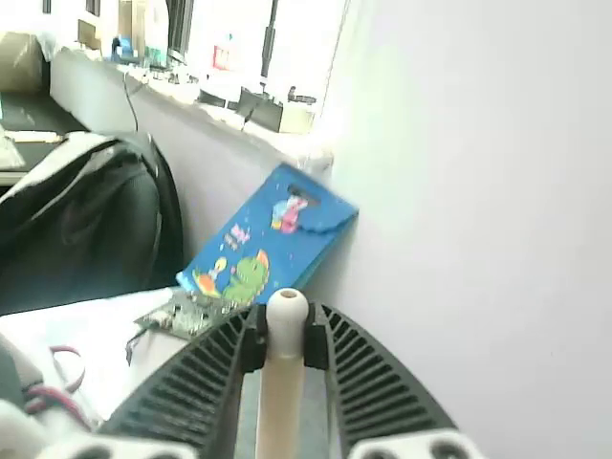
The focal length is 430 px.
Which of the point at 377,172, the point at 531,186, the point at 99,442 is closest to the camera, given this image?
the point at 99,442

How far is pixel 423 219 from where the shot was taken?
542mm

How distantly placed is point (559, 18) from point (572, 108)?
0.088 m

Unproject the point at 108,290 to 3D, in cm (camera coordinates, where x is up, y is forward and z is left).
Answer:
(-13.4, 90.3, 39.9)

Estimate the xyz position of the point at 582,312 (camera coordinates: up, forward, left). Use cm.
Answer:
(-8.5, 42.6, -27.6)

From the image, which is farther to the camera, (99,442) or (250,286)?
(250,286)

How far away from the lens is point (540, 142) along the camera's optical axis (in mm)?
437

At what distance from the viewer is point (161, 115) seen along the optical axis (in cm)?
108.1

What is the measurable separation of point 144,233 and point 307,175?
1.392ft

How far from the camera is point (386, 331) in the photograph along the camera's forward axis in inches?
23.93

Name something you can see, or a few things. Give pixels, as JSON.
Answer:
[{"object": "white stick", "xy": [285, 403]}]

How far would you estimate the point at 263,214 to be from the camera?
696 millimetres

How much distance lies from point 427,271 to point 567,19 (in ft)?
0.987

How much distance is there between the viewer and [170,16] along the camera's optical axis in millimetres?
1250

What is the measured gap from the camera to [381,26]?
57.5 centimetres

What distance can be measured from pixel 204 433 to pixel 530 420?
51.2cm

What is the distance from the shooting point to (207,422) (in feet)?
0.270
